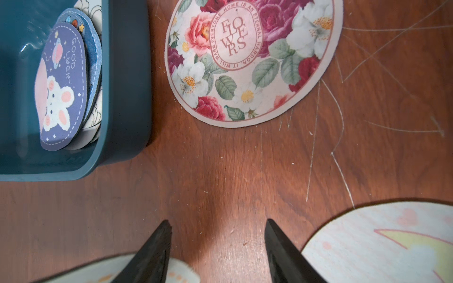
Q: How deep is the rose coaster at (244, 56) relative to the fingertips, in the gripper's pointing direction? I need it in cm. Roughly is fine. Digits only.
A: 11
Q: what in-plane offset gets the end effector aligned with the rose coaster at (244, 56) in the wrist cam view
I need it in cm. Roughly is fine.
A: 2 right / 9 up
